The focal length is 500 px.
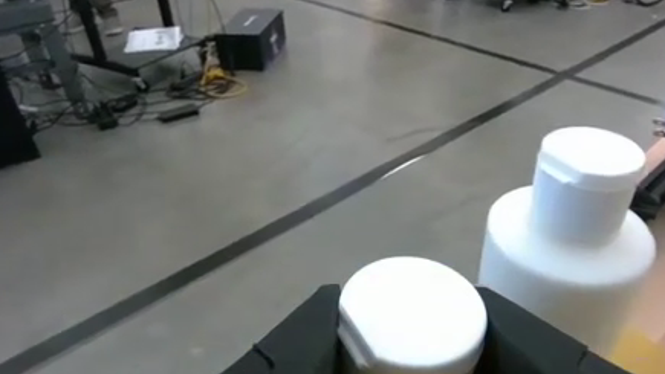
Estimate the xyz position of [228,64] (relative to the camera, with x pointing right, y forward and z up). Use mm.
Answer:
(-593, 2939, 698)

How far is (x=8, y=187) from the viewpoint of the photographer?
2.028 metres

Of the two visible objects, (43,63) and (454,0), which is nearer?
(43,63)

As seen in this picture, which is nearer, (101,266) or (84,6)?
(101,266)

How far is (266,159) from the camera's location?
2088mm

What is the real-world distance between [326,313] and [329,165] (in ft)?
6.357

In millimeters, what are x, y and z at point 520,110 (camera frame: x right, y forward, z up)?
(891, 2325, 360)

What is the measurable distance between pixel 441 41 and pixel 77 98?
2076 mm

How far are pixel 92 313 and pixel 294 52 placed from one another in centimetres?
209.8

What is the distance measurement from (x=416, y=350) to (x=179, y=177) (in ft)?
6.675

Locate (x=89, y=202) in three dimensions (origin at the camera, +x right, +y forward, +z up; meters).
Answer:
(-0.917, 1.917, -0.061)

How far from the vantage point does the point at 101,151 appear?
7.305 ft

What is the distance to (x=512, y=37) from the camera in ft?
10.307

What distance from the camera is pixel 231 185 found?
6.399 feet

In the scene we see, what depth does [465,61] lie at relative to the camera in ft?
9.365

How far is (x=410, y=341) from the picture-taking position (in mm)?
80

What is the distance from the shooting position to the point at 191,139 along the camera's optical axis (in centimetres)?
227.7

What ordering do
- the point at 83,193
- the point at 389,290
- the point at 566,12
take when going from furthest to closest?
1. the point at 566,12
2. the point at 83,193
3. the point at 389,290

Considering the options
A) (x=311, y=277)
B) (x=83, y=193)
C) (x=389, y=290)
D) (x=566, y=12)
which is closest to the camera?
(x=389, y=290)

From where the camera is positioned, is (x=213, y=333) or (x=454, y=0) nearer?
(x=213, y=333)

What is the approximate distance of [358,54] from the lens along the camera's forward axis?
3030 mm

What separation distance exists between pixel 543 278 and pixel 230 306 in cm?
137.5

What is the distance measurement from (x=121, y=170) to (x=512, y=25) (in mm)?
2622
